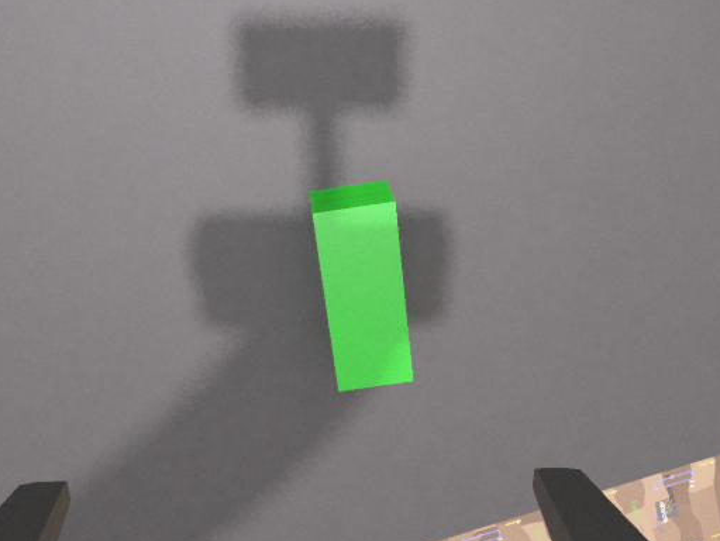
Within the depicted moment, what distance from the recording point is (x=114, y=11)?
0.35 m

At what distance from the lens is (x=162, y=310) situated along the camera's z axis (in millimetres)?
420

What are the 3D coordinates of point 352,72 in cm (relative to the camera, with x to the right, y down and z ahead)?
(-0.3, -9.6, 37.8)

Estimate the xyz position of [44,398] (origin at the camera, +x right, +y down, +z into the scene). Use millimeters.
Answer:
(-179, 72, 435)

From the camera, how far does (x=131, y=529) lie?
47.9 cm

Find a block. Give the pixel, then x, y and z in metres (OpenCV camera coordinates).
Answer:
(362, 283), at (0.001, 0.007, 0.389)

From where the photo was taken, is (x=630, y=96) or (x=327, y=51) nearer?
(x=327, y=51)

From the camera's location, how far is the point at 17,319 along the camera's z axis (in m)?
0.41

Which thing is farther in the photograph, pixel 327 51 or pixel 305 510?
pixel 305 510

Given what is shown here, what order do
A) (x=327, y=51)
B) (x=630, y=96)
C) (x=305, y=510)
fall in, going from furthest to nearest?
(x=305, y=510), (x=630, y=96), (x=327, y=51)

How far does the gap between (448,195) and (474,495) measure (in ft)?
0.66

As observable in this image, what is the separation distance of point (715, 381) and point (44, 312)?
0.39 m

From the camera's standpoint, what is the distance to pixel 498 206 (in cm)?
41.5

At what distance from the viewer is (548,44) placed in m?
0.38

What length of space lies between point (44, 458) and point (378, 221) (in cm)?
24.8

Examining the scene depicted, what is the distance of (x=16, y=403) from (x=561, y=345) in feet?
1.03

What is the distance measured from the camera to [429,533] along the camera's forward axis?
504 mm

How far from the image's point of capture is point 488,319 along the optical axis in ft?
1.45
